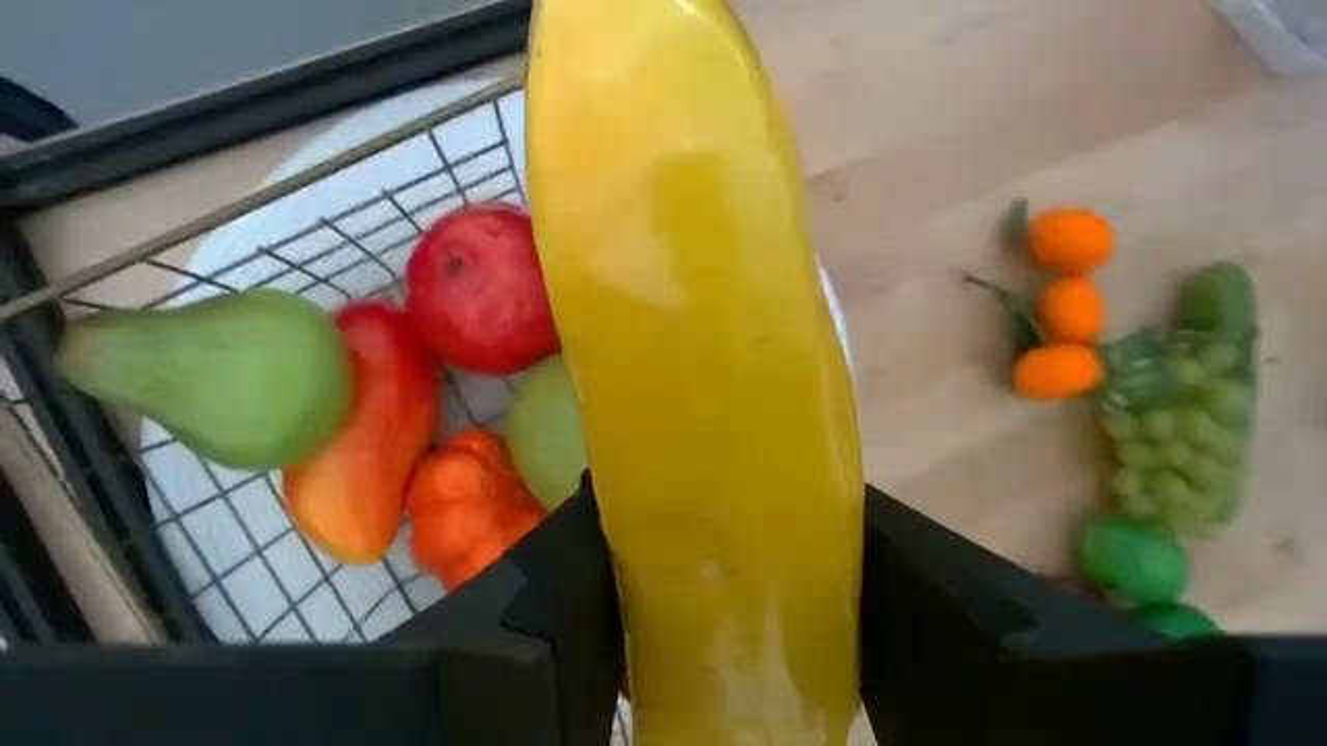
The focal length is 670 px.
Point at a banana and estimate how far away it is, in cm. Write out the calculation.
Pixel: (695, 355)
Opposite edges: (579, 394), (839, 343)
Size in pixels = √((839 - 579)² + (394 - 343)²) = 265 px
Real size ≈ 2.9 cm
Depth = focal length · real size / size in pixels = 670 · 2.9 / 265 = 7.3 cm
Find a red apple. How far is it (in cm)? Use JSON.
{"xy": [482, 289], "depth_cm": 28.0}
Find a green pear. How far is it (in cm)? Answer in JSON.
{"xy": [218, 374], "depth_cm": 23.5}
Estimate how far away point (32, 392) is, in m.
0.305
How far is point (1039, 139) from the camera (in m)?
0.406
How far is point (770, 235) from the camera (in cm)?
6.9
